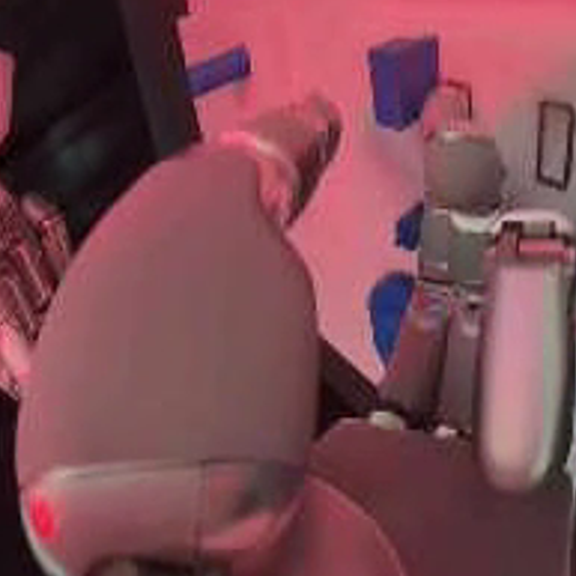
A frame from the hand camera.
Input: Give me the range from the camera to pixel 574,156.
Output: 10.5cm
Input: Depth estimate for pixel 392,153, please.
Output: 17.1cm
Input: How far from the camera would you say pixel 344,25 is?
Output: 15.7cm
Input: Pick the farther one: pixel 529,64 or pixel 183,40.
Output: pixel 183,40
